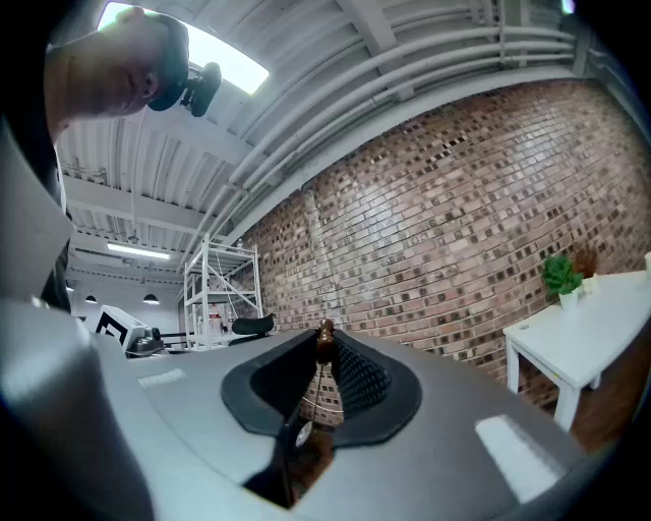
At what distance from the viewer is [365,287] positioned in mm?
991

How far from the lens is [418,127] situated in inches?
35.15

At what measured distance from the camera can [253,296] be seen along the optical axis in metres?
1.615

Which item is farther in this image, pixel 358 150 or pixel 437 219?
pixel 358 150

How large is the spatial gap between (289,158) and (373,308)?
4.853 feet

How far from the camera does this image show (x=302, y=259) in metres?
1.337

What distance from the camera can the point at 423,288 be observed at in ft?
2.601

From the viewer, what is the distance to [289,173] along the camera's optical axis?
1.686 meters

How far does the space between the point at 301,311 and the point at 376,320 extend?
64.1cm

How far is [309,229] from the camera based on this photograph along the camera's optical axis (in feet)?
4.408

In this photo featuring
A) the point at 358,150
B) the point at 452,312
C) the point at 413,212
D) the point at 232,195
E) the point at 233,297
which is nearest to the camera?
the point at 452,312

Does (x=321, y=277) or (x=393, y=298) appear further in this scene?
(x=321, y=277)

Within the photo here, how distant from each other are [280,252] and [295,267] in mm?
279

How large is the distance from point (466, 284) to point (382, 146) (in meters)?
1.155

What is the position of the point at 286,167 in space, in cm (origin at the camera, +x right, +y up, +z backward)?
(-53.6, 117.0, -183.7)

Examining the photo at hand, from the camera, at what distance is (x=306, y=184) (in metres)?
1.462

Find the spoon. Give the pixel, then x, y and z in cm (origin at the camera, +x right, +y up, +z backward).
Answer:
[323, 337], at (-0.2, -5.6, -9.9)

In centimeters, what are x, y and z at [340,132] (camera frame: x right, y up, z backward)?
(13.7, 126.8, -133.6)
